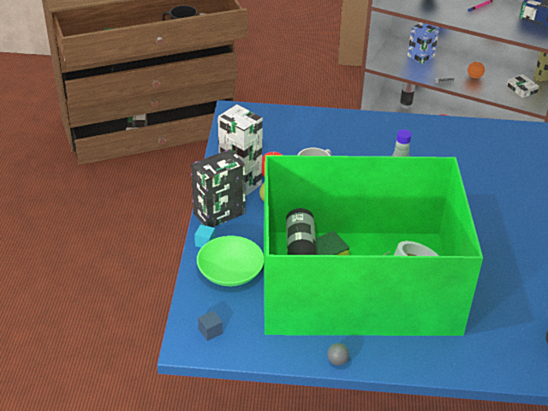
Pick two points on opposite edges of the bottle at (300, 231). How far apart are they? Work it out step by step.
Real size: about 6.0 cm
Endpoints: (286, 232), (314, 231)
Apparent size = sqrt((314 - 286)^2 + (232 - 231)^2) = 28 px
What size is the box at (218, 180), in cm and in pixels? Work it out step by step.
Real size: about 16.0 cm
Endpoints: (217, 153), (220, 222)
Apparent size = sqrt((220 - 217)^2 + (222 - 153)^2) = 69 px
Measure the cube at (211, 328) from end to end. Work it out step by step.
Real size: about 5.1 cm
Endpoints: (204, 314), (216, 337)
Apparent size = sqrt((216 - 204)^2 + (337 - 314)^2) = 26 px
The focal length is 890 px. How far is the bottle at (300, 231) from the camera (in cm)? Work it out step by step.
Depth = focal length * real size / apparent size = 890 * 6.0 / 28 = 190.7 cm
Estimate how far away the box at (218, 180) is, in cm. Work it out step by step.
Depth = focal length * real size / apparent size = 890 * 16.0 / 69 = 206.4 cm
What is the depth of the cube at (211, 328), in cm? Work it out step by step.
Depth = focal length * real size / apparent size = 890 * 5.1 / 26 = 174.6 cm
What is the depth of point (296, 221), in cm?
189.3
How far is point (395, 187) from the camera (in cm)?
191.5
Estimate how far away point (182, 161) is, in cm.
328.0
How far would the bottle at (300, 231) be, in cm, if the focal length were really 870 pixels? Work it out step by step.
Depth = focal length * real size / apparent size = 870 * 6.0 / 28 = 186.4 cm
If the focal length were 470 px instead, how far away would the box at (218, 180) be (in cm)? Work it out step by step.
Depth = focal length * real size / apparent size = 470 * 16.0 / 69 = 109.0 cm
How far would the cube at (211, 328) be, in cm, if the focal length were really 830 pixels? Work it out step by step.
Depth = focal length * real size / apparent size = 830 * 5.1 / 26 = 162.8 cm
